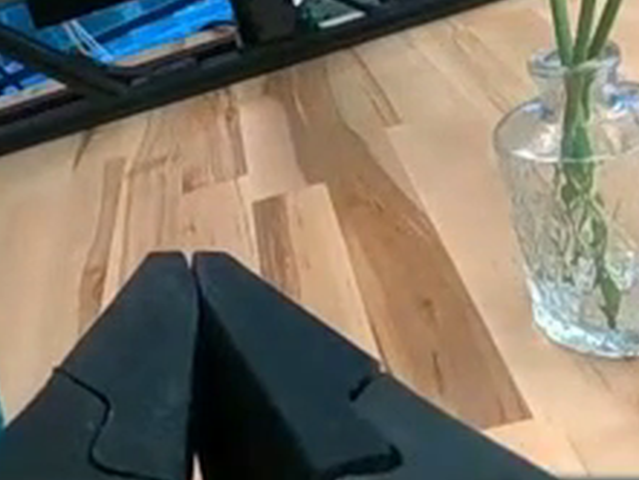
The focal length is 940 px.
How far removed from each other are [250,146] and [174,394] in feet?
1.873

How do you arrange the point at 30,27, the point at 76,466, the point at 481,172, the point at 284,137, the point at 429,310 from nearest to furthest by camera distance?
1. the point at 76,466
2. the point at 429,310
3. the point at 481,172
4. the point at 284,137
5. the point at 30,27

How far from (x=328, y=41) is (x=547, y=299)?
16.57 inches

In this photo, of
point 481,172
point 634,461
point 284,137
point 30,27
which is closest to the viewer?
point 634,461

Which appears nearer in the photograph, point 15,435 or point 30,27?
point 15,435

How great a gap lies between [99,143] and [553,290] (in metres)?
0.438

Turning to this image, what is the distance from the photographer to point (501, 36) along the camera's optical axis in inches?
27.10

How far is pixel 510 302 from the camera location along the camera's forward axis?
420mm

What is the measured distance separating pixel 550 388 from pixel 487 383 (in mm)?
23

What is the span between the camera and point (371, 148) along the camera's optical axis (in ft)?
1.917

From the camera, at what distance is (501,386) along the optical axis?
0.377 metres

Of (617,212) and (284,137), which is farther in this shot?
(284,137)

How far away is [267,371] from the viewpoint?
7.8 centimetres

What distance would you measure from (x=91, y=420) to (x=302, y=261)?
42.5 centimetres

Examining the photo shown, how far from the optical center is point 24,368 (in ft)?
1.525

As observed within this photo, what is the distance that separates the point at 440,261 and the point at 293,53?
1.130ft

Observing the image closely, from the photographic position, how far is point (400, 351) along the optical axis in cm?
41.0

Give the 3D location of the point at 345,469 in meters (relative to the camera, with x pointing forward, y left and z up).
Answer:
(0.064, -0.001, -0.015)

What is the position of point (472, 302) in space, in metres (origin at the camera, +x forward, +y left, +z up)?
(0.426, -0.062, -0.025)

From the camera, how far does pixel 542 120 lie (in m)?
0.355

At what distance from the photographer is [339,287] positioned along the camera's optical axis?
0.461m

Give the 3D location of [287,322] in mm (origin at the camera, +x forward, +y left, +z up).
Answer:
(88, 3, -7)

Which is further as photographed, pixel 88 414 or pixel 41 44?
pixel 41 44
